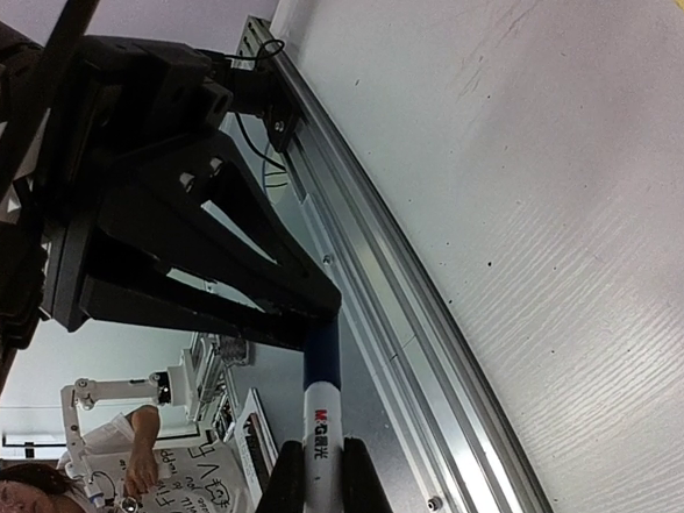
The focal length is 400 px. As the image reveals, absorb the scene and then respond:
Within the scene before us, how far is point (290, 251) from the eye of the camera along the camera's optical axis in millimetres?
132

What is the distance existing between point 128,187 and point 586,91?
0.223 metres

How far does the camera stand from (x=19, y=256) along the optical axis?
0.063m

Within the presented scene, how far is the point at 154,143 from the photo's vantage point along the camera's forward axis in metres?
0.109

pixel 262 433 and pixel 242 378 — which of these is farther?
pixel 242 378

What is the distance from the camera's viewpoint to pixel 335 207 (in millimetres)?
392

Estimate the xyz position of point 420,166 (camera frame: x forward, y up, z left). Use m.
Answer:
(0.304, 0.070, -0.062)

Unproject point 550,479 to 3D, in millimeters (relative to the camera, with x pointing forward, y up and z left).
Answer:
(197, -136, -129)

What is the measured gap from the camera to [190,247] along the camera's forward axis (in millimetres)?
106

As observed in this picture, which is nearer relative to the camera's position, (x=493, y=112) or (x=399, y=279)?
(x=493, y=112)

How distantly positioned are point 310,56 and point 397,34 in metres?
0.179

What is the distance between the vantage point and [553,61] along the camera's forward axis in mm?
197

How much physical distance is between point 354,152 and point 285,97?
16.4 centimetres

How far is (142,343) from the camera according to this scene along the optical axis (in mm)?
1853

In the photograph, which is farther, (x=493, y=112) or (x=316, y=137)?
(x=316, y=137)

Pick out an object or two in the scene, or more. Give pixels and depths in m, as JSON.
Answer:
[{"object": "marker", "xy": [320, 420], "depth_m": 0.095}]

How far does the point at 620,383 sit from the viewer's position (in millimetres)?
168

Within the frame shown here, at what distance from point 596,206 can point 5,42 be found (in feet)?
0.934
